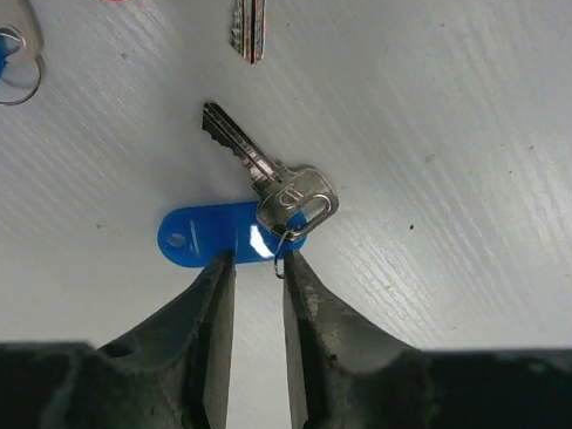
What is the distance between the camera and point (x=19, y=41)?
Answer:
~0.107 meters
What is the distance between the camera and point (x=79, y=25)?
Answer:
~0.107 meters
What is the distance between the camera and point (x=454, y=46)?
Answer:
~0.117 meters
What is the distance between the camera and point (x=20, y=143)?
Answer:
~0.125 meters
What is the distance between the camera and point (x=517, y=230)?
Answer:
~0.158 meters
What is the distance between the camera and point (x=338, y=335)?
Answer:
~0.082 meters
